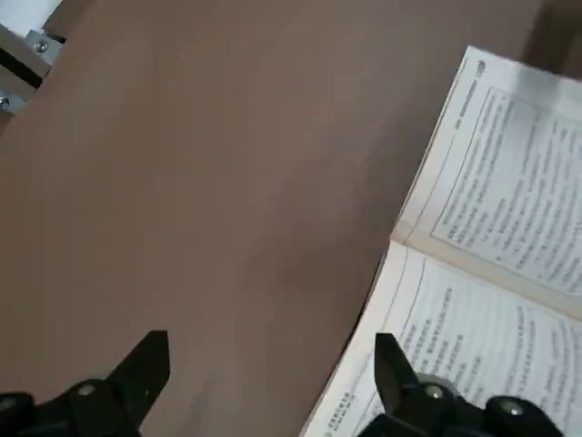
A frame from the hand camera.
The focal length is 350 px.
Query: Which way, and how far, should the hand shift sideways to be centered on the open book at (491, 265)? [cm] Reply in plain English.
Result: 14.0 cm right.
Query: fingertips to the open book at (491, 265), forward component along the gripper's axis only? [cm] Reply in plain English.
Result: 8.3 cm.
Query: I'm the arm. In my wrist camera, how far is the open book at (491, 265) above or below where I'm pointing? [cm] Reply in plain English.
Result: 1.3 cm up in the wrist view.
